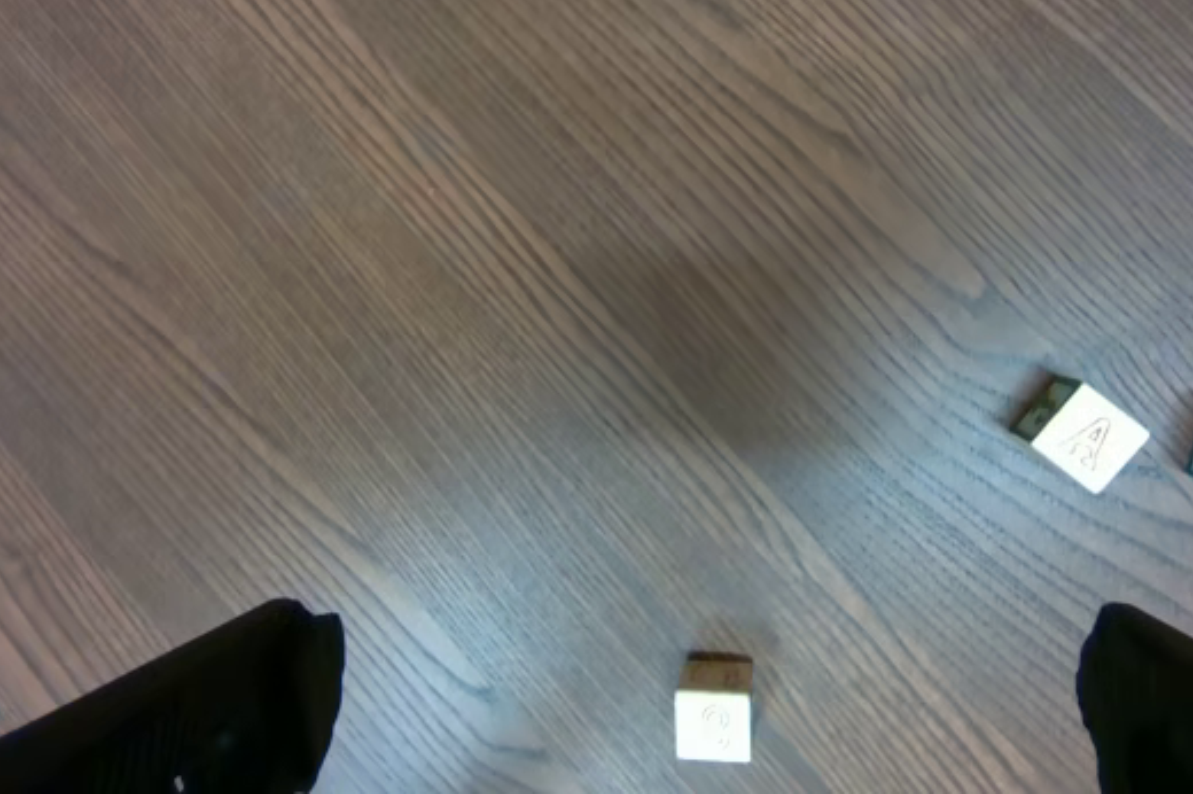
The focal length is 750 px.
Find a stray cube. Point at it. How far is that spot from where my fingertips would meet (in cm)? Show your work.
Where the fingertips would meet: at (674, 646), depth: about 9.5 cm
Stray cube: at (712, 698), depth: about 30.1 cm
Ahead = object depth - fingertip depth = 30.1 - 9.5 = 20.6 cm
Right of the fingertips: about 1.3 cm
Down from the fingertips: about 9.4 cm
Straight-line distance = sqrt(ahead^2 + right^2 + down^2) = sqrt(20.6^2 + 1.3^2 + 9.4^2) = 22.7 cm
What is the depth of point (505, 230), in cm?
32.5
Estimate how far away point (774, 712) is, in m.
0.33
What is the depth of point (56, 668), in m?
0.38
